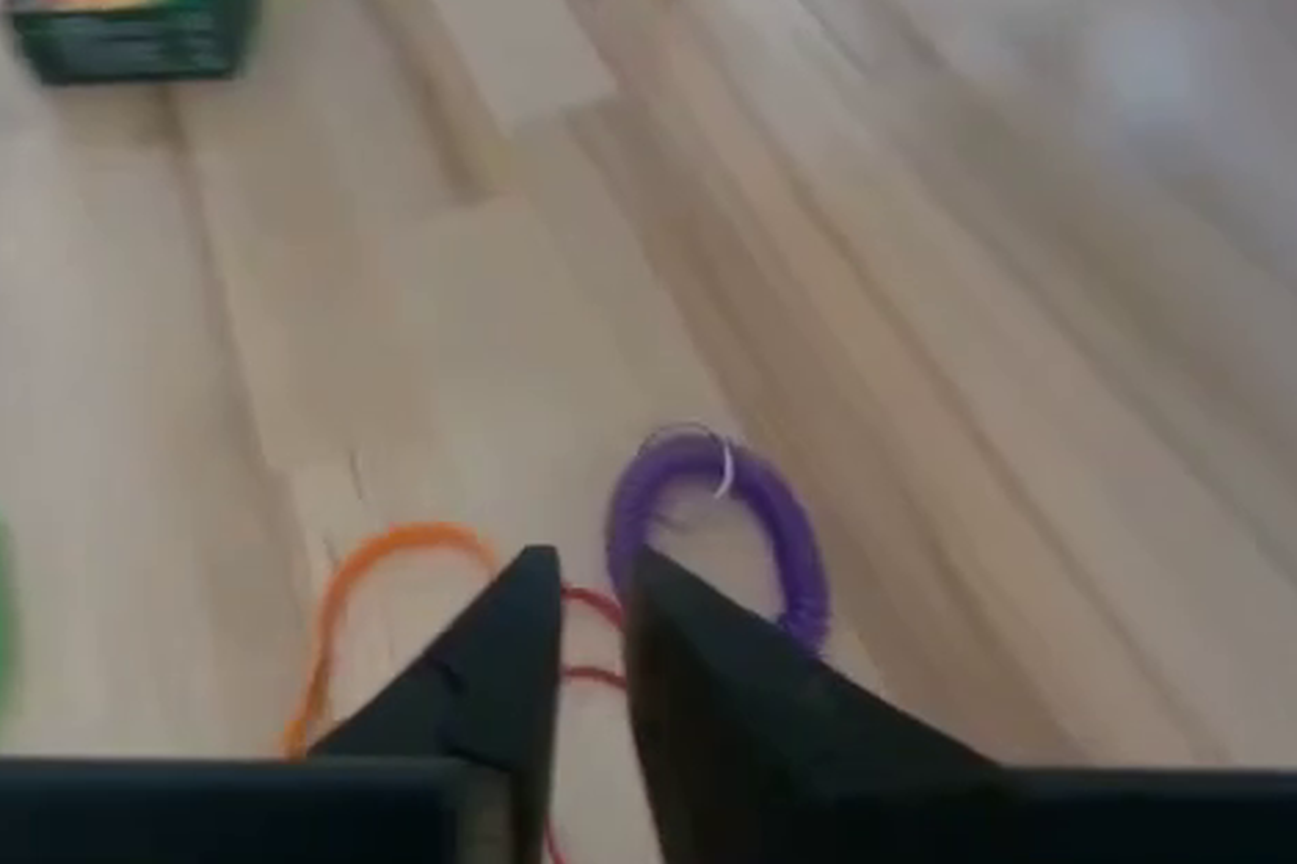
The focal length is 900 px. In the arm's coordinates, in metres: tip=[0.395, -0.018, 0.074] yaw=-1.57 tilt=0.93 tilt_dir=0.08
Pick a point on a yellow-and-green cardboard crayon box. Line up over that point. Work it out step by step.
Yellow-and-green cardboard crayon box: pixel (131, 6)
Spot straight below the gripper: (614, 747)
Error right in the image ~ -0.141 m
Error up in the image ~ 0.221 m
Image right, in the arm's axes = (cos(yaw), sin(yaw)) = (cos(-1.57), sin(-1.57)) = (0.001, -1.000)
Image up, in the arm's axes = (-sin(yaw), cos(yaw)) = (1.000, 0.001)
Move = error right * image right + error up * image up = -0.141 * (0.001, -1.000) + 0.221 * (1.000, 0.001) = (0.221, 0.141) m
Target = tip + move = (0.395, -0.018) + (0.221, 0.141) = (0.616, 0.123) m
Length of the move = sqrt(0.221**2 + 0.141**2) = 0.262 m
Already lined up (within 0.02 m)? 0.262 >= 0.02, so no
